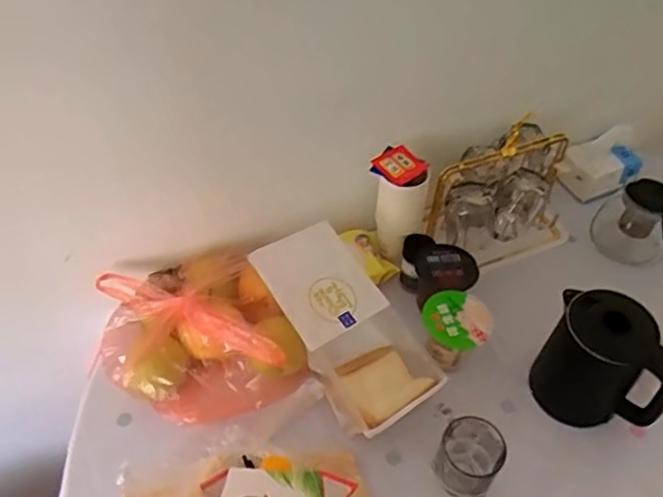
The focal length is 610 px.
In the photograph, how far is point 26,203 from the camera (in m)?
0.754

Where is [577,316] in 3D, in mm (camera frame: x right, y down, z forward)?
(304, 84, 760)

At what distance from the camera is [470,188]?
0.918 m

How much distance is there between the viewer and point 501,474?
2.470ft

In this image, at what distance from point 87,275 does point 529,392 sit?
0.644 metres

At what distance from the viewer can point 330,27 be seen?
2.351 ft

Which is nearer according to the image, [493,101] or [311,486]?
[311,486]

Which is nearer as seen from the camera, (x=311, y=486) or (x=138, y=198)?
(x=311, y=486)

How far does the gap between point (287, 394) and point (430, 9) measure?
543mm

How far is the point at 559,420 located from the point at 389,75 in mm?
526

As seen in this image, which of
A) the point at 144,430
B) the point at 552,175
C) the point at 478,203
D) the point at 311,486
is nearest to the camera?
the point at 311,486

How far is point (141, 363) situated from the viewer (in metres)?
0.782

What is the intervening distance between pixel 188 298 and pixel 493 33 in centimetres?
59.0

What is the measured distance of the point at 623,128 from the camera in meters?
1.112

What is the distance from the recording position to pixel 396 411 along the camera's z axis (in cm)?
77.3

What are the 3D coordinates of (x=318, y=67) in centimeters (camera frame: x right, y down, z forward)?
(-1.6, -22.4, 76.3)

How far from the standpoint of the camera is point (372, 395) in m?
0.800

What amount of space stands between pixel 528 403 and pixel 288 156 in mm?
476

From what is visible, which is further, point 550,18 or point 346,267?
point 550,18

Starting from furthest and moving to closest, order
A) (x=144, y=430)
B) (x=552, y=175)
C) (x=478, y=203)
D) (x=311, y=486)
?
(x=552, y=175) > (x=478, y=203) > (x=144, y=430) > (x=311, y=486)

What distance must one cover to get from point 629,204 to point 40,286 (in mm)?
911

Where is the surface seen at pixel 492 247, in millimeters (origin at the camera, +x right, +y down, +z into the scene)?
(263, -2, 1005)

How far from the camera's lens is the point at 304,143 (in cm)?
86.2
